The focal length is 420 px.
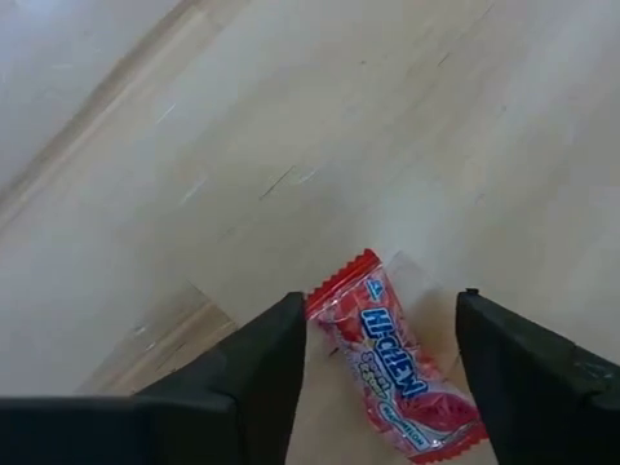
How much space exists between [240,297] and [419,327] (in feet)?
0.18

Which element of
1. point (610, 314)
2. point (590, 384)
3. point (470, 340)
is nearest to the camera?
point (590, 384)

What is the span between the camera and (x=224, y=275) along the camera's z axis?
12.7 cm

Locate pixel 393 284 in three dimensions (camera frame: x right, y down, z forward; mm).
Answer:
(25, 16, 125)

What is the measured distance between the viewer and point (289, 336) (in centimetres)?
8.5

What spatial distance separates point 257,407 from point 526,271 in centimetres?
9.5

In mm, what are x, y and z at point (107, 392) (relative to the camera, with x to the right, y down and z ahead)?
(-58, 46, 125)

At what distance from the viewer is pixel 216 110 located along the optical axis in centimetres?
13.2

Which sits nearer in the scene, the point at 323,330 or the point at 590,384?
the point at 590,384

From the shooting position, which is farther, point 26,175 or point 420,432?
point 26,175

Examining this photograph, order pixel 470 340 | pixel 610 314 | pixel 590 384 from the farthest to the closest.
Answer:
pixel 610 314
pixel 470 340
pixel 590 384

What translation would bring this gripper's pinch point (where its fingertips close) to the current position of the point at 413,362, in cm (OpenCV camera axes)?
(0.9, 1.5, 0.3)

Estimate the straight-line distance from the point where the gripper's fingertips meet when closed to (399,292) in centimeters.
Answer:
1.8

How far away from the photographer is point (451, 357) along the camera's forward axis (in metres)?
0.12

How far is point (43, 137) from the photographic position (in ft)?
0.44

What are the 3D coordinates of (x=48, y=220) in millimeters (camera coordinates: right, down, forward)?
(-78, -4, 131)

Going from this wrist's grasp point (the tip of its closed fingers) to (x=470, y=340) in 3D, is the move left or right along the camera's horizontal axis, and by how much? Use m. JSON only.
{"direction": "right", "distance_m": 0.017}

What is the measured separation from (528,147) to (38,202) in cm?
15.2

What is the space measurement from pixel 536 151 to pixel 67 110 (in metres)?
0.15

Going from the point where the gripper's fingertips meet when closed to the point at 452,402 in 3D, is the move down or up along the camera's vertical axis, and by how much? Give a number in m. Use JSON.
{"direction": "down", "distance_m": 0.025}

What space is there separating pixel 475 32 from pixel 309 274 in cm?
9.4

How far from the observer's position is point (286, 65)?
0.435 ft

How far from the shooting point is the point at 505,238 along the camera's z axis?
125 mm

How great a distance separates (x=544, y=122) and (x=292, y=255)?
0.09m

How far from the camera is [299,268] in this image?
12.6 cm

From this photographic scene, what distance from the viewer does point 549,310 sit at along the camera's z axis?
0.400 ft
